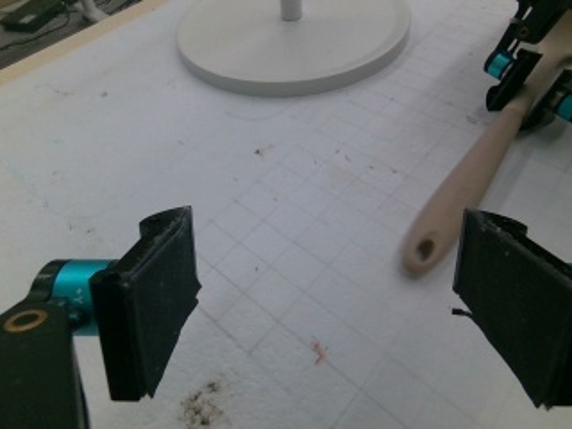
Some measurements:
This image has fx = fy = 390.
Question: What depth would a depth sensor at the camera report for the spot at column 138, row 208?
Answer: about 9.5 inches

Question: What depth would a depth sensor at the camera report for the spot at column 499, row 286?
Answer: about 3.4 inches

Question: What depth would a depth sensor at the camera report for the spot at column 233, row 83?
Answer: about 11.9 inches

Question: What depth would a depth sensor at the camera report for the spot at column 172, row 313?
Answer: about 3.4 inches

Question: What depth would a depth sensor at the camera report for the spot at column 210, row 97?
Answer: about 12.1 inches

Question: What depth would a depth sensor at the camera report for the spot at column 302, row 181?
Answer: about 9.6 inches

